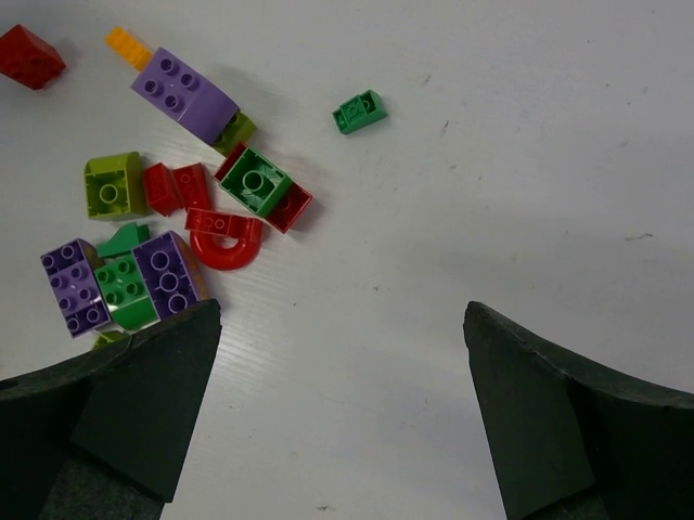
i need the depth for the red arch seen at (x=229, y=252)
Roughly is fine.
12 in or so.
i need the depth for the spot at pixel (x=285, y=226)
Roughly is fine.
11 in or so.
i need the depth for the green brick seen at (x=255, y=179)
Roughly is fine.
11 in or so.
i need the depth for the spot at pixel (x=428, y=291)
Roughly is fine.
12 in or so.
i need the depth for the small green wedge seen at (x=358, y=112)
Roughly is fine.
11 in or so.
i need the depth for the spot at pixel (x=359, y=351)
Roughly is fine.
12 in or so.
